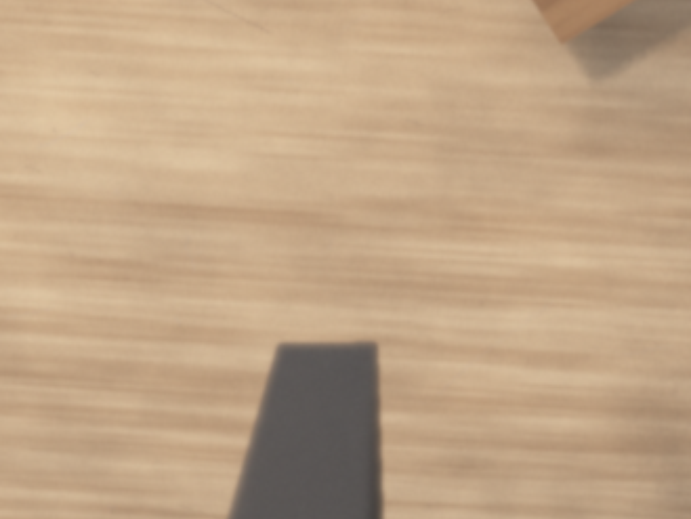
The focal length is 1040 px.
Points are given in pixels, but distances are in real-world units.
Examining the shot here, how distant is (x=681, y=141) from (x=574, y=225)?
0.046 meters

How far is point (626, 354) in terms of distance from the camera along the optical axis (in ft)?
1.249

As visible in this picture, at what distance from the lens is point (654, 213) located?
0.348 metres

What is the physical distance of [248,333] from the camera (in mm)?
389

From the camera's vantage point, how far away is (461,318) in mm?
378

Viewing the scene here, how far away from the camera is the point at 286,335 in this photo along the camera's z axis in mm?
389

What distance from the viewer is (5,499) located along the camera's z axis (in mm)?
447

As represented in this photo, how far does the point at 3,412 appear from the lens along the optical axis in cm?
42.1

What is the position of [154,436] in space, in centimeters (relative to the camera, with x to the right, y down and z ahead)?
(-7.5, 7.0, 42.1)

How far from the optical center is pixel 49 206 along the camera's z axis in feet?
1.203

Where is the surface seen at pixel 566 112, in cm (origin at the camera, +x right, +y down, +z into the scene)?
(7.1, -4.7, 33.1)

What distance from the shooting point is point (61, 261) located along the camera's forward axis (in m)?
0.379

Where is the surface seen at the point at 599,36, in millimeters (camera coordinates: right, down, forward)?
(78, -69, 316)

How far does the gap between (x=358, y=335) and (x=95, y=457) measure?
125 mm
